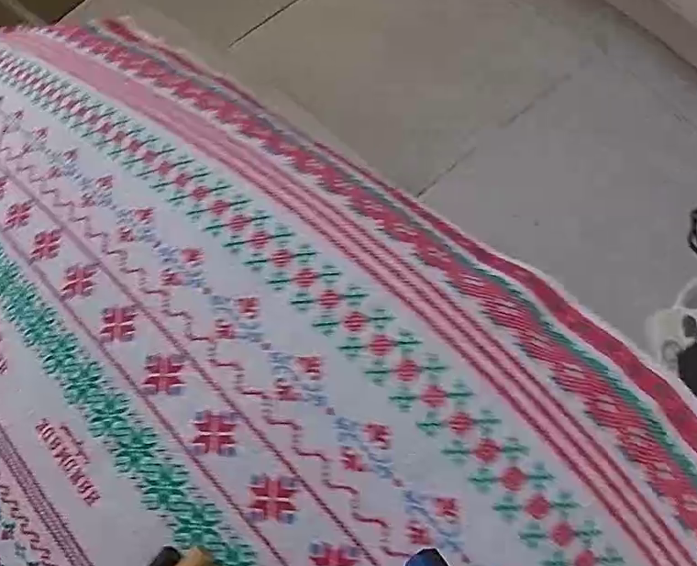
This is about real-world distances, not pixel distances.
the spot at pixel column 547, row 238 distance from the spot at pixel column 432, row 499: 36 centimetres
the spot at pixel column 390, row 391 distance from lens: 17 centimetres
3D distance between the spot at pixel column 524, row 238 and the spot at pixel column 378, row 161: 15 centimetres
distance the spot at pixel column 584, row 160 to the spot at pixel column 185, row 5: 51 centimetres
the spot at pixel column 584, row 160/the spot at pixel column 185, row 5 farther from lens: the spot at pixel column 185, row 5
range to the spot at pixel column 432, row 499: 15 centimetres
